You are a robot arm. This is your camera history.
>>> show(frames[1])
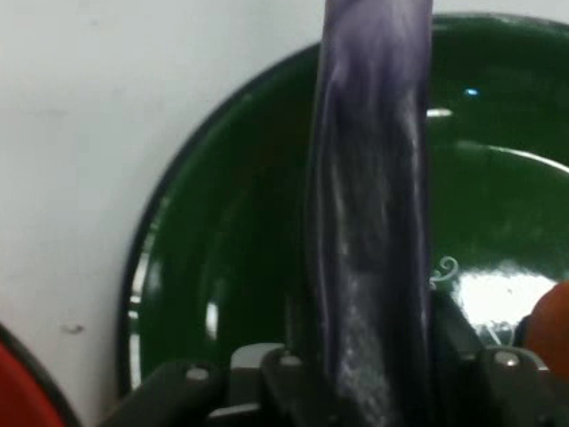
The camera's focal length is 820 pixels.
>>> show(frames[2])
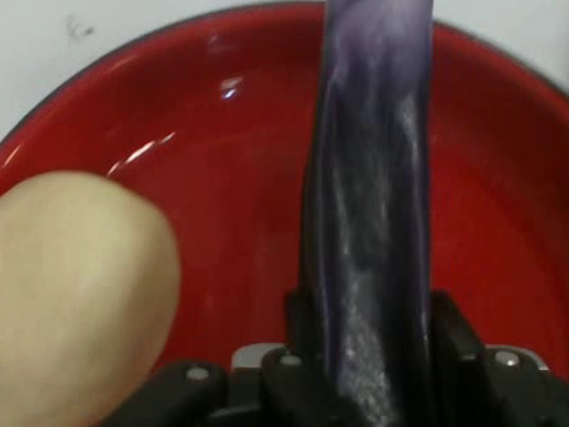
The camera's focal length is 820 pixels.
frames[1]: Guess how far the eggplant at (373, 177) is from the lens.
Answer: Depth: 172 mm.
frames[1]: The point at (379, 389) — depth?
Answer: Maybe 161 mm.
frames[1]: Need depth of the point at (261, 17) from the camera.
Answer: About 322 mm.
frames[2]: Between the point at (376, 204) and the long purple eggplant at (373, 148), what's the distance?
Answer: I get 12 mm.
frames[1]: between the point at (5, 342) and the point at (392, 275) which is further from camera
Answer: The point at (5, 342) lies farther out.
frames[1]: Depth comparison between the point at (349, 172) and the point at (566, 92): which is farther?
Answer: The point at (566, 92) is further away.
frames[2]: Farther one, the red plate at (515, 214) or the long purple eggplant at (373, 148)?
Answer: The red plate lies farther out.
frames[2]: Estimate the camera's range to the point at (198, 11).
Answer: It's roughly 338 mm from the lens.
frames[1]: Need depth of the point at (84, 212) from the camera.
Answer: The depth is 292 mm.
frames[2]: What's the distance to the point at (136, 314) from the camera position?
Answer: The depth is 246 mm.
